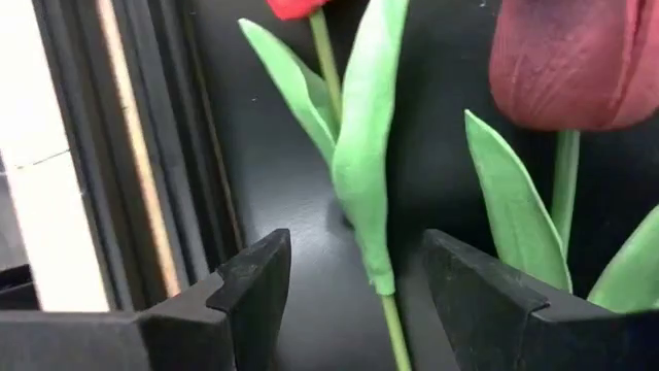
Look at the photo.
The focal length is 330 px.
If the red tulip at (x=575, y=57) had to be moved to sit on the centre marker, should it go right or left? Left
On a round trip from its current spot to the red tulip at (x=575, y=57) and back, does the gripper's outbound leg head left in the camera view? No
If the photo were a map with north at the top, would the red tulip at (x=575, y=57) be south of the green tulip stem at (x=566, y=169)? No
